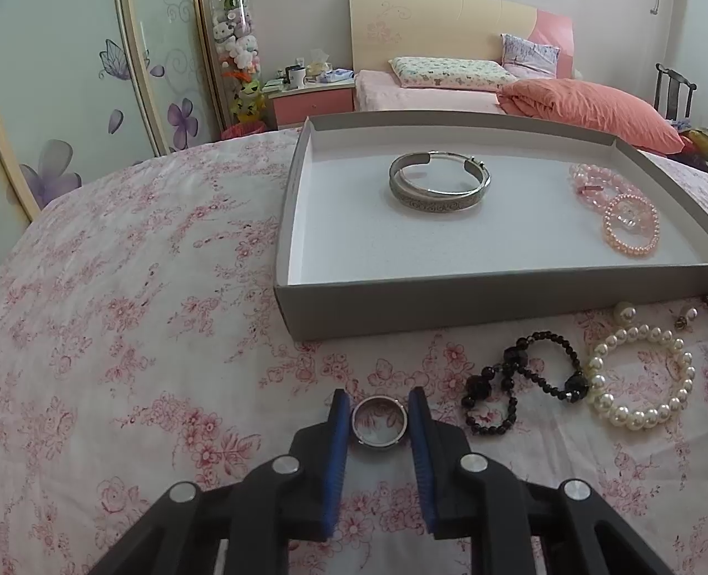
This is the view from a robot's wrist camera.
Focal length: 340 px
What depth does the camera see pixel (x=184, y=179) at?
290 mm
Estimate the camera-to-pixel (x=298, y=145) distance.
227 mm
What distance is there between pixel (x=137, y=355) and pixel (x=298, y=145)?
170 mm
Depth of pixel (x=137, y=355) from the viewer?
152 mm
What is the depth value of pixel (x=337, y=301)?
130 mm
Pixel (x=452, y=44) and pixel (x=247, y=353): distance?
2262 mm
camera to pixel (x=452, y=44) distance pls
1666 mm
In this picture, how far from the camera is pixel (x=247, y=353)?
148 mm
